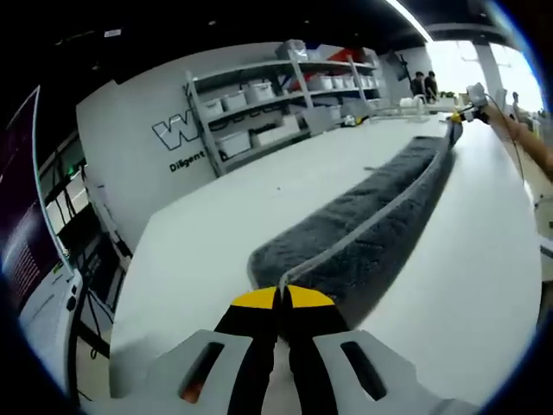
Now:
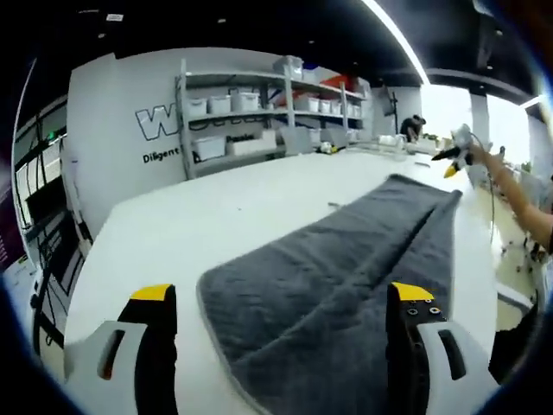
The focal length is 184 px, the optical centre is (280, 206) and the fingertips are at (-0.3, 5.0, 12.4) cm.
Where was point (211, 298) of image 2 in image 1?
[264, 275]
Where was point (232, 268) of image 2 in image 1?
[281, 243]
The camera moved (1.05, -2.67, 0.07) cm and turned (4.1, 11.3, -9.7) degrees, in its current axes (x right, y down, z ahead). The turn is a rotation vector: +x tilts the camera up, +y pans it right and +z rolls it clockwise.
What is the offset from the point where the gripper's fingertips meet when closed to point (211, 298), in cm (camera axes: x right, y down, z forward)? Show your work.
In image 1: (264, 275)
Lens distortion: too large to triangulate
Depth ≈ 20.1 cm
Right of the camera ≈ -8.8 cm
Down from the camera ≈ 11.7 cm
From the fingertips = (right, down, depth) − fingertips = (-8.8, 11.7, 20.1) − (-0.3, 5.0, 12.4) = (-8.5, 6.7, 7.7) cm
Between the fingers? no
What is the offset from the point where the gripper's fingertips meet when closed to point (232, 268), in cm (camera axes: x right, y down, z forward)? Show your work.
In image 1: (281, 243)
Lens distortion: too large to triangulate
Depth ≈ 25.8 cm
Right of the camera ≈ -7.2 cm
Down from the camera ≈ 9.3 cm
From the fingertips = (right, down, depth) − fingertips = (-7.2, 9.3, 25.8) − (-0.3, 5.0, 12.4) = (-6.9, 4.3, 13.4) cm
Between the fingers? no
